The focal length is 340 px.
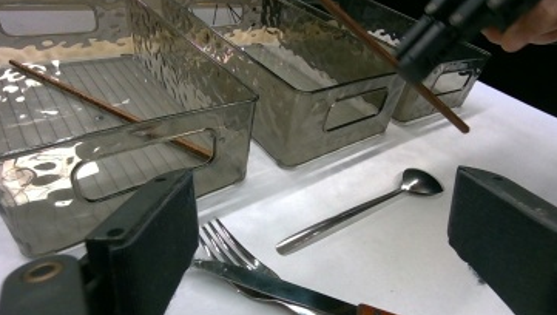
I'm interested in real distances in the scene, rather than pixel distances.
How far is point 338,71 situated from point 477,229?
35.2 centimetres

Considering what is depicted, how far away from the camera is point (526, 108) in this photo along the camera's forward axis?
49.7 cm

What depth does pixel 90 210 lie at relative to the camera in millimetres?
197

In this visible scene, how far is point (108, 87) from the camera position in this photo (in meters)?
0.354

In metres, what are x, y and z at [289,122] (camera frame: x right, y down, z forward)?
(0.009, -0.027, 0.266)

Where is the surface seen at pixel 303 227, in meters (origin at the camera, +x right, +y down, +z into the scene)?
(0.019, 0.052, 0.246)

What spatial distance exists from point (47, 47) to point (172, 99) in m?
0.145

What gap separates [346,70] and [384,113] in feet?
0.281

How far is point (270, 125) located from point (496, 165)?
10.16 inches

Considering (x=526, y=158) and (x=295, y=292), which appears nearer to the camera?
(x=295, y=292)

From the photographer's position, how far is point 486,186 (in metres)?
0.081

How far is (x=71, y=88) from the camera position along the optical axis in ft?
1.091

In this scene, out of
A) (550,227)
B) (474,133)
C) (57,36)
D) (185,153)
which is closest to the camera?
(550,227)

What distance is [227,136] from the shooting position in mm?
232

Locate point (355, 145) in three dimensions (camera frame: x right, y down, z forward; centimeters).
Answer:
(8.0, -1.2, 34.3)

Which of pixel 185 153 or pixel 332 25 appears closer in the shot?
pixel 185 153

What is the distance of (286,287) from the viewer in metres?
0.195

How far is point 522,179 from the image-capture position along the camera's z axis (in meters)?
0.341

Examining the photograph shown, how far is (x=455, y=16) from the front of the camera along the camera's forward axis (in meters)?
0.207

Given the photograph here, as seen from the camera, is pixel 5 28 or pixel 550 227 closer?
pixel 550 227

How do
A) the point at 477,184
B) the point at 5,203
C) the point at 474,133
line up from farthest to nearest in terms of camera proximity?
1. the point at 474,133
2. the point at 5,203
3. the point at 477,184

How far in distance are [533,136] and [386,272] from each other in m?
0.350

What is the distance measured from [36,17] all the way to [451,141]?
46.3cm
